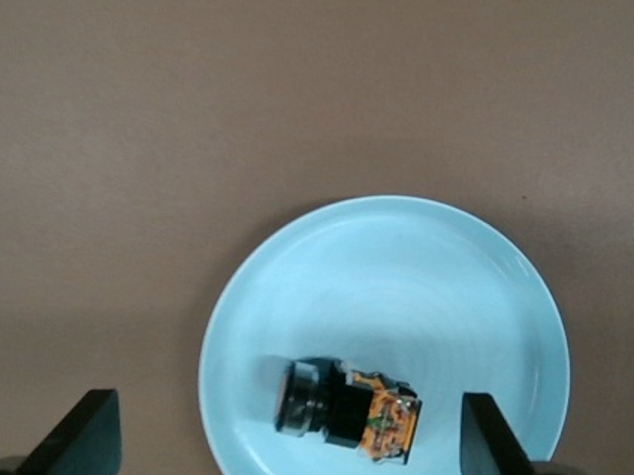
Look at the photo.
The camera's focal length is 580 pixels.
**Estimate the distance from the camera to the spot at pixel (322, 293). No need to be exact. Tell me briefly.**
About 30 centimeters.

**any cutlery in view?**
No, none visible.

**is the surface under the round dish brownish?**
Yes, it's a plain brown surface.

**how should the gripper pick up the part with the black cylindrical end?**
Close gently around the black body and avoid squeezing the clear and orange end.

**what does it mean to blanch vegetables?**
Boil briefly, then chill in ice water.

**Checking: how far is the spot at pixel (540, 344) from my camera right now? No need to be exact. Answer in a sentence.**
That's 30 centimeters.

